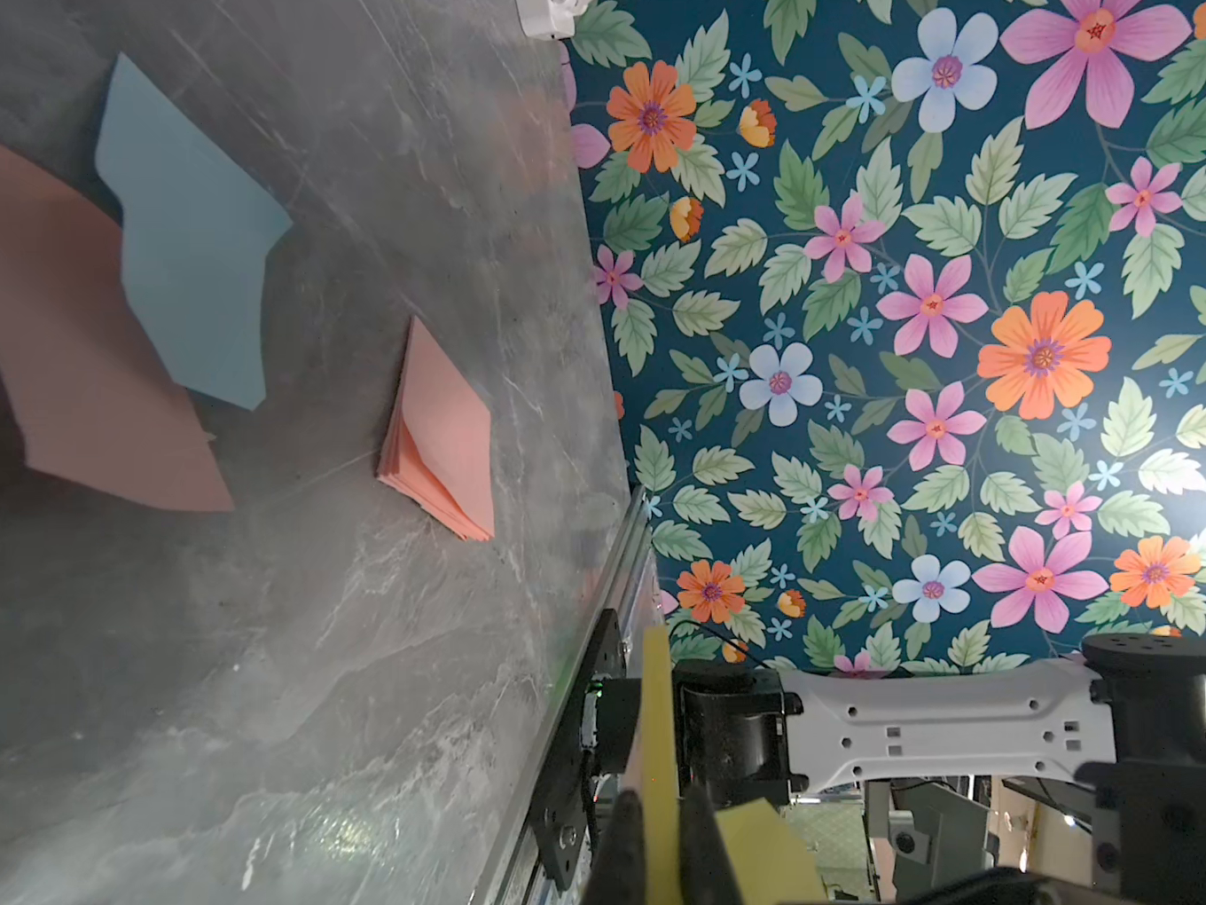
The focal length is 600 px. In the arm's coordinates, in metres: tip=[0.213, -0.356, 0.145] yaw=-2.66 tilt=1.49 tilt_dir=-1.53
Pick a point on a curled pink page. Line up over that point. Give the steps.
Curled pink page: pixel (112, 430)
Spot straight below the gripper: (6, 845)
Error right in the picture ≈ -0.029 m (measured in the arm's xy plane; from this camera angle, the point appears right of the landing spot)
Error up in the picture ≈ 0.077 m
Picture right, in the arm's axes = (cos(yaw), sin(yaw)) = (cos(-2.66), sin(-2.66)) = (-0.886, -0.463)
Picture up, in the arm's axes = (-sin(yaw), cos(yaw)) = (0.463, -0.886)
Move = error right × picture right + error up × picture up = -0.029 × (-0.886, -0.463) + 0.077 × (0.463, -0.886) = (0.061, -0.055) m
New position = tip + move = (0.213, -0.356) + (0.061, -0.055) = (0.274, -0.411) m
Length of the move = √(0.061² + (-0.055)²) = 0.082 m
Lined up before the move (within 0.02 m)? 0.082 ≥ 0.02, so no
